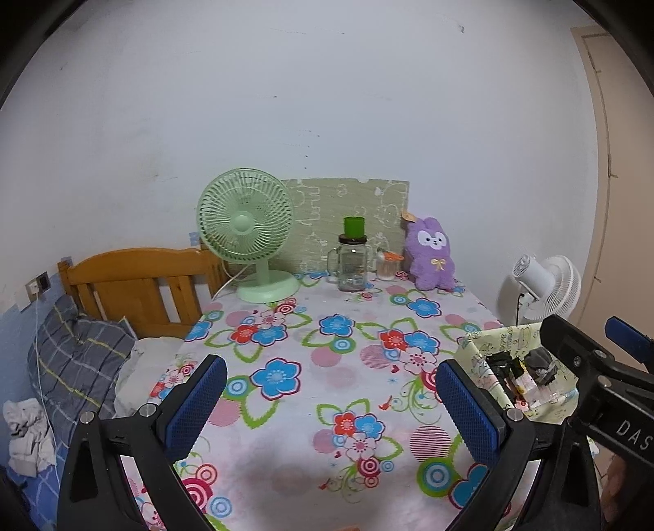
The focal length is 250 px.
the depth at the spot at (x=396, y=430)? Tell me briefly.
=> 28.2 centimeters from the camera.
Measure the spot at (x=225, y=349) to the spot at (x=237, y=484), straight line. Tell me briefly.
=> About 27.1 centimeters.
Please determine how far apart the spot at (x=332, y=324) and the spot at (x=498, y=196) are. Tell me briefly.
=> 70.9 centimeters or so.
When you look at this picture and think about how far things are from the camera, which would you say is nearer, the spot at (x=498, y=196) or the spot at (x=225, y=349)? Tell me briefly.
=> Looks like the spot at (x=225, y=349).
